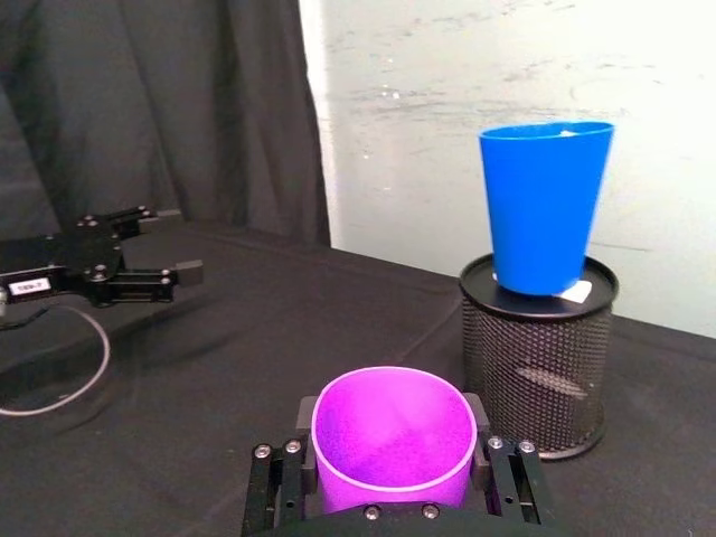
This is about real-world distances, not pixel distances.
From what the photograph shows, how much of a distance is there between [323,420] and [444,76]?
708 mm

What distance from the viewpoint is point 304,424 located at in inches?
5.80

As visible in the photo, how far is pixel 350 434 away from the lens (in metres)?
0.163

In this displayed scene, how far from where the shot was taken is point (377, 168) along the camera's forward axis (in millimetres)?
899

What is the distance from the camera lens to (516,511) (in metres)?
0.118

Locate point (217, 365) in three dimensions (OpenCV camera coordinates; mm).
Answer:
(-120, 83, 378)

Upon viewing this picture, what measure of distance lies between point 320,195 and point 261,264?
395 mm

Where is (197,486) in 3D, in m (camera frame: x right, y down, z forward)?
(-0.095, 0.129, 0.260)

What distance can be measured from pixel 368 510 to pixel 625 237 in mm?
666

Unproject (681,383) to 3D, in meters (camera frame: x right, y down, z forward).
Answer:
(0.224, 0.079, 0.301)

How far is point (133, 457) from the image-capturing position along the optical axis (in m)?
0.286

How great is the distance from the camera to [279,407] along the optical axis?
0.319m

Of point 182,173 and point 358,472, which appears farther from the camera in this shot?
point 182,173

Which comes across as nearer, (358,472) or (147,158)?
(358,472)

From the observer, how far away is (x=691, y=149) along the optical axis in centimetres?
54.9

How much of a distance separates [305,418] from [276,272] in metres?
0.423

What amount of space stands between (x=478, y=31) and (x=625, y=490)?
653 millimetres

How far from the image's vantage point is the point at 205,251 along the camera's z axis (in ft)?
2.176

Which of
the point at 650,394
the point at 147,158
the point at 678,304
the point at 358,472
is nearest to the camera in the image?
the point at 358,472

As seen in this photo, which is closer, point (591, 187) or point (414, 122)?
point (591, 187)

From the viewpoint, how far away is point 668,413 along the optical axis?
27.7cm

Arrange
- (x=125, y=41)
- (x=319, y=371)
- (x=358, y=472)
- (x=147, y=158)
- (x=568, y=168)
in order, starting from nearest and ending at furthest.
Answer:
(x=358, y=472), (x=568, y=168), (x=319, y=371), (x=125, y=41), (x=147, y=158)

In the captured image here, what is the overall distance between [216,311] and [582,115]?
0.557m
